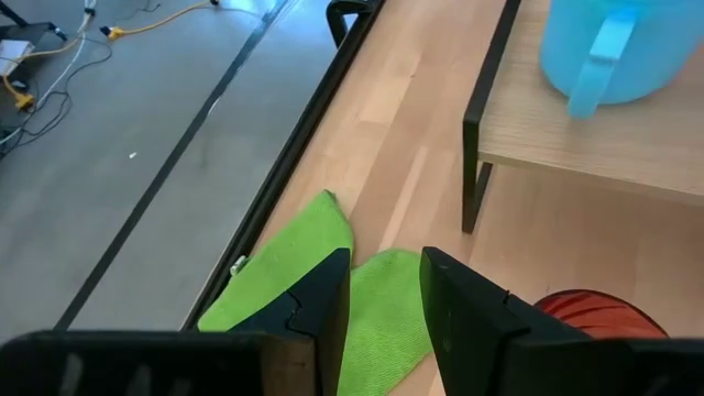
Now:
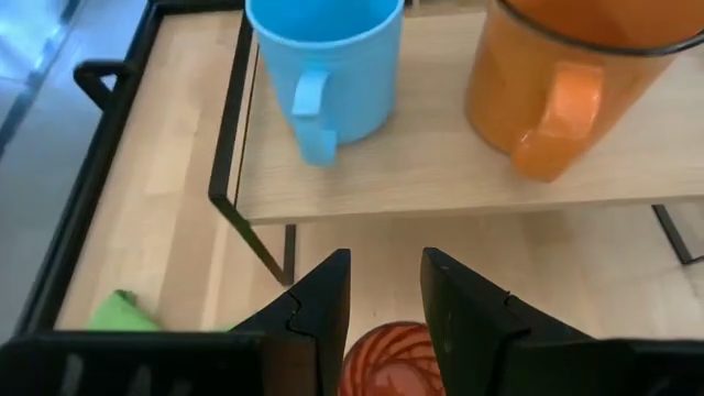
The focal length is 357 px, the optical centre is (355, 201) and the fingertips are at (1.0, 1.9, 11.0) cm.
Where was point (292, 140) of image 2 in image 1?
[539, 90]
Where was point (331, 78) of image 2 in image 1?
[636, 29]
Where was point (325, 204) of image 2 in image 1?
[558, 157]
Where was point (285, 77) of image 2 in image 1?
[573, 23]
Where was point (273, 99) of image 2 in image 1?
[531, 48]
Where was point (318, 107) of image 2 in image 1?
[620, 52]
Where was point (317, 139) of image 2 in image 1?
[597, 86]
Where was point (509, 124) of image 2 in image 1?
out of view
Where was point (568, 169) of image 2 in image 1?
out of view
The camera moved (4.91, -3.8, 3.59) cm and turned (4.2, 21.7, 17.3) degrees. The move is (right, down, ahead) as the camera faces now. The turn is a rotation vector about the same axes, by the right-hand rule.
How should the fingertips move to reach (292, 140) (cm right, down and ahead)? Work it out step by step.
Match in image 1: (539, 90)
Lens distortion: small
Corrected for the turn = (539, 90) rotated by (-4.2, -21.7, -17.3) degrees = (358, 102)
Shift in x = 358 − 292 = 66 px
Pixels from centre = 358 − 355 = 3 px
Depth = (focal length × move right − pixels from centre × move ahead) ÷ shift = (357 × 4.91 − 3 × 3.59) ÷ 66 = (1752.87 − 10.77) ÷ 66 = 1742.1 ÷ 66 = 26.4 cm
Right of the camera = (x − centre x) × depth ÷ focal length = (292 − 355) × 26.4 ÷ 357 = -4.7 cm
Down from the camera = (y − centre y) × depth ÷ focal length = (140 − 201) × 26.4 ÷ 357 = -4.5 cm
From the fingertips = (right, down, depth) − fingertips = (-4.7, -4.5, 26.4) − (1.0, 1.9, 11.0) = (-5.7, -6.4, 15.4) cm
Between the fingers? no
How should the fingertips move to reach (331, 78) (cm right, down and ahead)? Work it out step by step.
Match in image 1: (636, 29)
Lens distortion: small
Corrected for the turn = (636, 29) rotated by (-4.2, -21.7, -17.3) degrees = (412, 41)
Shift in x = 412 − 331 = 81 px
Pixels from centre = 412 − 355 = 57 px
Depth = (focal length × move right − pixels from centre × move ahead) ÷ shift = (357 × 4.91 − 57 × 3.59) ÷ 81 = (1752.87 − 204.63) ÷ 81 = 1548.24 ÷ 81 = 19.1 cm
Right of the camera = (x − centre x) × depth ÷ focal length = (331 − 355) × 19.1 ÷ 357 = -1.3 cm
Down from the camera = (y − centre y) × depth ÷ focal length = (78 − 201) × 19.1 ÷ 357 = -6.6 cm
From the fingertips = (right, down, depth) − fingertips = (-1.3, -6.6, 19.1) − (1.0, 1.9, 11.0) = (-2.3, -8.5, 8.1) cm
Between the fingers? no
